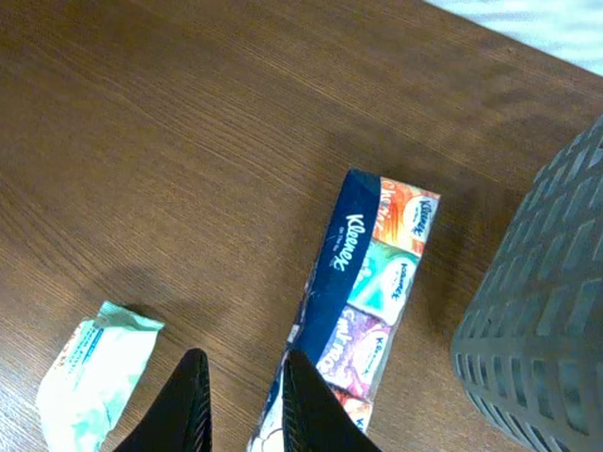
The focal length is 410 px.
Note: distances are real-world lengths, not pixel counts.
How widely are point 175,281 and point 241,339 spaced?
77 mm

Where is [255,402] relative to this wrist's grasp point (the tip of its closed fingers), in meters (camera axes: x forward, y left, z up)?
(0.233, 0.028, -0.109)

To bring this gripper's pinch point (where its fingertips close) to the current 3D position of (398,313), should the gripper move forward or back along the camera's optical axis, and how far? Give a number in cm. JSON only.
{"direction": "forward", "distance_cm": 20.1}

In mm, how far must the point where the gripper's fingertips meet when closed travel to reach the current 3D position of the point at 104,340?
243

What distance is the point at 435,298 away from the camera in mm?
354

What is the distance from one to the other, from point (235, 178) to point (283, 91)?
102mm

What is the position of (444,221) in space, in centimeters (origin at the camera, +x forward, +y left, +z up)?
(37.2, -12.4, 0.4)

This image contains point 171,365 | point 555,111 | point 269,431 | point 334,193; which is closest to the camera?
point 269,431

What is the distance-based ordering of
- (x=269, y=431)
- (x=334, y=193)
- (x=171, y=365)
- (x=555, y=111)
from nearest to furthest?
1. (x=269, y=431)
2. (x=171, y=365)
3. (x=334, y=193)
4. (x=555, y=111)

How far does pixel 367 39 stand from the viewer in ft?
1.375

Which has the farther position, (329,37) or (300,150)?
(329,37)

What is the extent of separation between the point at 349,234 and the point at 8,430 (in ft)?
1.058

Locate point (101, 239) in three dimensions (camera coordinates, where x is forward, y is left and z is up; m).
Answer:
(0.356, 0.183, -0.012)

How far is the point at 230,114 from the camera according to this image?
0.393m

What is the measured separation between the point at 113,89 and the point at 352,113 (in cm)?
24.0

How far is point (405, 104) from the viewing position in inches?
15.80

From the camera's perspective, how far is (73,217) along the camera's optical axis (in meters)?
0.361

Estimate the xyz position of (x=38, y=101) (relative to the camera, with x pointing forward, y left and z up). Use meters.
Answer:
(0.390, 0.268, 0.128)

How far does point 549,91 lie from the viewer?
410mm

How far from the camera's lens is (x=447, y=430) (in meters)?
0.329

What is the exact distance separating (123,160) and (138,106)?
59mm

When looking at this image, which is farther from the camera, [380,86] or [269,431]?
[380,86]

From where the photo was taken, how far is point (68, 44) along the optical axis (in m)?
0.409

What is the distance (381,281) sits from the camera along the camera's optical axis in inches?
11.58

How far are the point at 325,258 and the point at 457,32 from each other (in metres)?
0.285

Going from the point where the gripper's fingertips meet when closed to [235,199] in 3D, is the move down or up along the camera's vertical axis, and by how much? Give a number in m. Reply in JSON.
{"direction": "up", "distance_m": 0.059}
